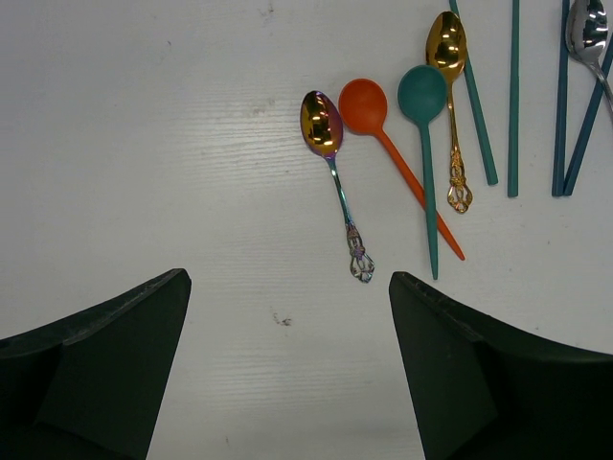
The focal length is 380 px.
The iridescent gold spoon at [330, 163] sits 0.190m from the gripper's fingertips.
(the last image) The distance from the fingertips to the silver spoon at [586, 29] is 0.331m.
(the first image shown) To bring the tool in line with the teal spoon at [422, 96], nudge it right.
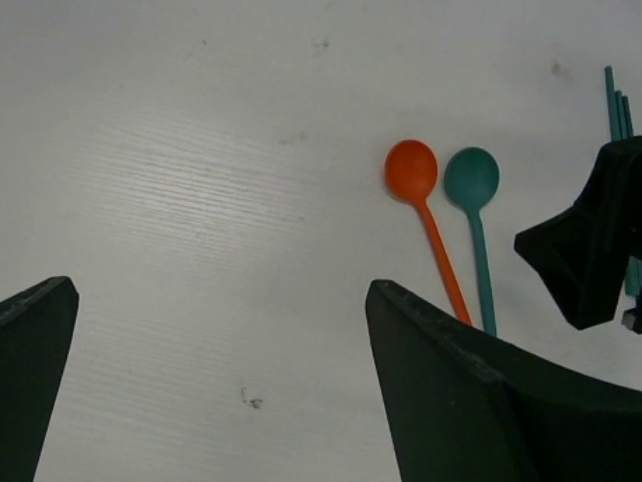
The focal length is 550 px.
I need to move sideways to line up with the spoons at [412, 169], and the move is 0.126m right.
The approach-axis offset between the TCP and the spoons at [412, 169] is 0.195m.
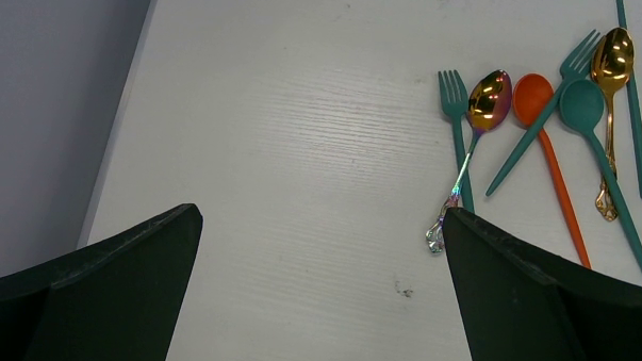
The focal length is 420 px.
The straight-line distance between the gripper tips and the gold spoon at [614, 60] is 0.327m.
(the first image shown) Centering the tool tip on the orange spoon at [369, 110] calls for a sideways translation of 0.059m right.
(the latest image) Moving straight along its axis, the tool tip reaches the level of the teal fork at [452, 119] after 0.179m.
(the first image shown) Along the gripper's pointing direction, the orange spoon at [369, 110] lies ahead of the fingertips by 0.193m.
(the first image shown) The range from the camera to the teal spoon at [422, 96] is 0.307m.
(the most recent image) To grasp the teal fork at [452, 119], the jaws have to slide right.
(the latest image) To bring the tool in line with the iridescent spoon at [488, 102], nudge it right.
